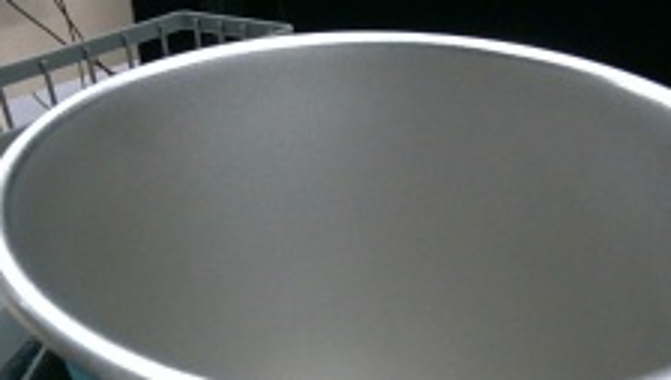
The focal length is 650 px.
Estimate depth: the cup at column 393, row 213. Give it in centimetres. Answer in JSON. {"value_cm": 12.2}
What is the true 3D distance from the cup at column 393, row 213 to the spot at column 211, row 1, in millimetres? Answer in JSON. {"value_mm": 1449}
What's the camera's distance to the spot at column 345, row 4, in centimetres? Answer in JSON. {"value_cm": 133.1}
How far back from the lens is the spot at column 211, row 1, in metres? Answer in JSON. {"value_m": 1.478}
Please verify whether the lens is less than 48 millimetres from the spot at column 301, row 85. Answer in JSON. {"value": false}
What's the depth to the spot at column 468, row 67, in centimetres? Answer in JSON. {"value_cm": 10.8}
